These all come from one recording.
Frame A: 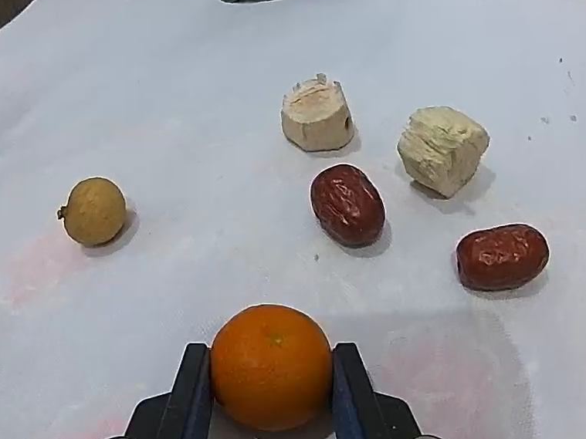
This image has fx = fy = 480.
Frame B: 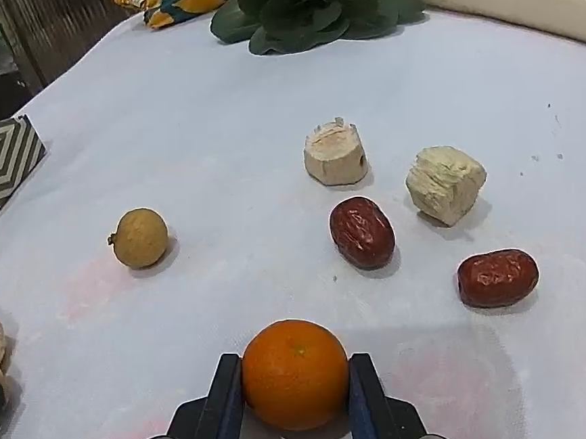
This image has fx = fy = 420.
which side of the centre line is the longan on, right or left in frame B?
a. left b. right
a.
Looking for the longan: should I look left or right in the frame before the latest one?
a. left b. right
a.
